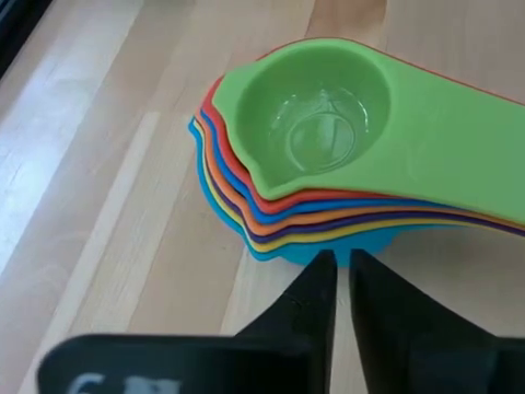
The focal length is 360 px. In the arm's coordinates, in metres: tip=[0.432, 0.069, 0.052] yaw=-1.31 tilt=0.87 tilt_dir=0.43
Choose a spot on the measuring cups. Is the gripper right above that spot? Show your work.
Measuring cups: pixel (393, 142)
Going straight down, the gripper lands at: (354, 300)
Error right in the picture ≈ 0.019 m
Error up in the picture ≈ 0.027 m
Picture right, in the arm's axes = (cos(yaw), sin(yaw)) = (cos(-1.31), sin(-1.31)) = (0.258, -0.966)
Picture up, in the arm's axes = (-sin(yaw), cos(yaw)) = (0.966, 0.258)
Move = error right × picture right + error up × picture up = 0.019 × (0.258, -0.966) + 0.027 × (0.966, 0.258) = (0.031, -0.011) m
Target = tip + move = (0.432, 0.069) + (0.031, -0.011) = (0.463, 0.058) m
Distance to move = √(0.031² + (-0.011)²) = 0.033 m
Lined up (within 0.02 m)? 0.033 ≥ 0.02, so no
